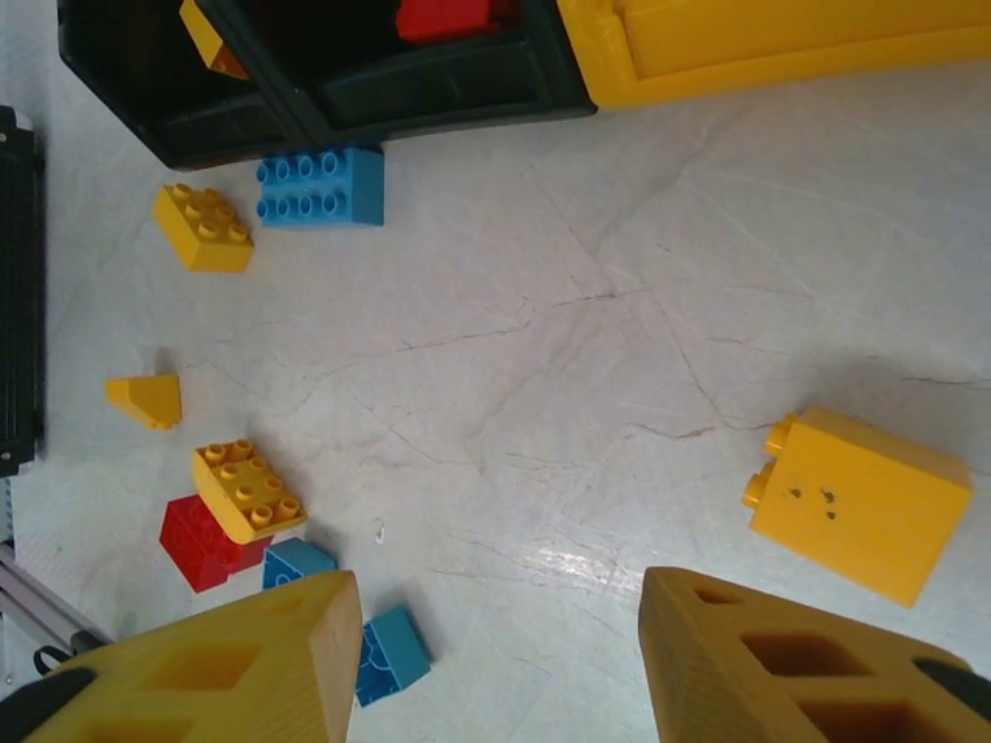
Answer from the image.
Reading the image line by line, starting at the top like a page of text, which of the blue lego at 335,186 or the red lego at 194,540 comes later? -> the red lego
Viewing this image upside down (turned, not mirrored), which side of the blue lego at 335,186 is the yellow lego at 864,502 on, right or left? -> left
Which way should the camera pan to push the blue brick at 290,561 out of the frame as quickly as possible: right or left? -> right
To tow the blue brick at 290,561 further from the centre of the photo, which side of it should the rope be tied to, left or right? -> left
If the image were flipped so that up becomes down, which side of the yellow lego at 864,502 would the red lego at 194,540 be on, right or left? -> left
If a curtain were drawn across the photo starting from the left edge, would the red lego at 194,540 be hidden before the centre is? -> yes
